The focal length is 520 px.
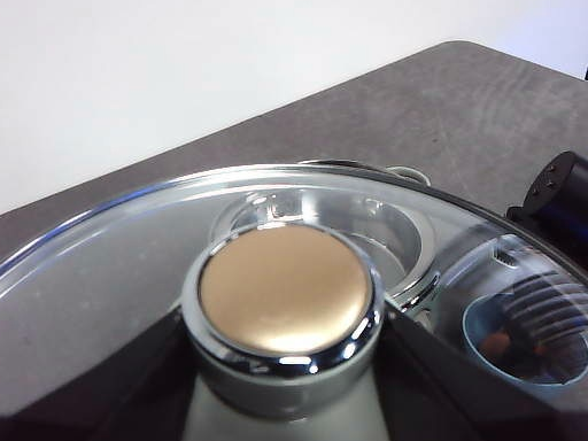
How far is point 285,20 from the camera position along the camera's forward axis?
0.93 m

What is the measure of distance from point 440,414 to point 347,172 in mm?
139

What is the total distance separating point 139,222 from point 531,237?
0.15 metres

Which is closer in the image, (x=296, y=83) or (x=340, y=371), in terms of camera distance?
(x=340, y=371)

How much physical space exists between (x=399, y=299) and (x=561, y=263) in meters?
0.06

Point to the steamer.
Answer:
(333, 216)

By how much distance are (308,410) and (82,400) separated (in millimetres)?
40

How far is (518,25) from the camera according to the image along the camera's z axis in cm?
132.3

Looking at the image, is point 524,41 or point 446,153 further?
point 524,41

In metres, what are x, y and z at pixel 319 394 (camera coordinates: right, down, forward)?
(0.005, 0.032, 0.096)

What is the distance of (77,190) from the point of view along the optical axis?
858 millimetres

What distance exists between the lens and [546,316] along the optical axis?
18.7cm

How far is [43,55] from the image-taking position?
2.406 feet

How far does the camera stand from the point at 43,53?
2.400ft

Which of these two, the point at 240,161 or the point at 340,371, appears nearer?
the point at 340,371

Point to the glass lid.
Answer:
(82, 280)

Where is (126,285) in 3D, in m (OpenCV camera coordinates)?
(-0.062, 0.024, 0.192)

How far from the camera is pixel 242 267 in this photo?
10.7cm

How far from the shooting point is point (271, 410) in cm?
9.8
